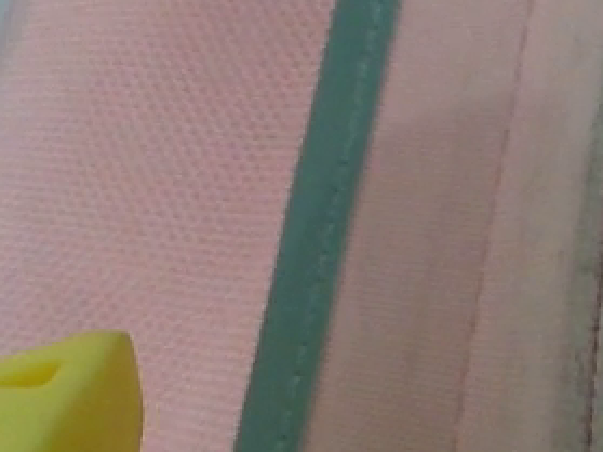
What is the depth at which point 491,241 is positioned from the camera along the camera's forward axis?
0.082m

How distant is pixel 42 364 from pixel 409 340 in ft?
0.119

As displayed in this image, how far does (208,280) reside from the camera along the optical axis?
12.7 cm

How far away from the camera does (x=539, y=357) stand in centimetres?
7.6

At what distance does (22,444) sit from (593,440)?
47 millimetres

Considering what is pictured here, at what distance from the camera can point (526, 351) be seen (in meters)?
0.077

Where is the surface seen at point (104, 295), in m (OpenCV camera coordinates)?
(-0.030, 0.010, 0.135)

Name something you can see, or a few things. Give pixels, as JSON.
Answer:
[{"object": "single pink woven-fabric backpack", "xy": [197, 35]}]

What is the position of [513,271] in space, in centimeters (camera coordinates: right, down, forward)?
(2.0, 0.4, 8.0)

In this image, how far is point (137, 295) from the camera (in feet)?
0.432

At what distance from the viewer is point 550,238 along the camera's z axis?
7.7 centimetres

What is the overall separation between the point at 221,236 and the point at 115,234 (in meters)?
0.019

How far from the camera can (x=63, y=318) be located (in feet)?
0.451

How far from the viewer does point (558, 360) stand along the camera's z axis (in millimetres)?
75
